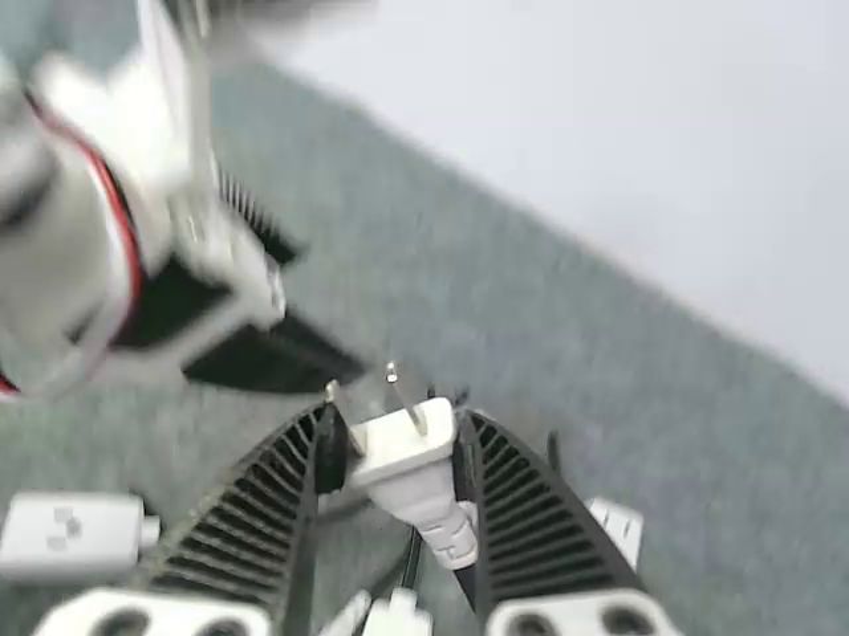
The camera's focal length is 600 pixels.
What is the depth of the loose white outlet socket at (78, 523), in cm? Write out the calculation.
Real span ≈ 3.4 cm
Endpoints: (78, 493), (78, 578)
Span in the image = 578 - 493 = 85 px
Depth = focal length · real span / span in the image = 600 · 3.4 / 85 = 24.0 cm
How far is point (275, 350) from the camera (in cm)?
15.6
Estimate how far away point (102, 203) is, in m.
0.12
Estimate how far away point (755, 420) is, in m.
0.42
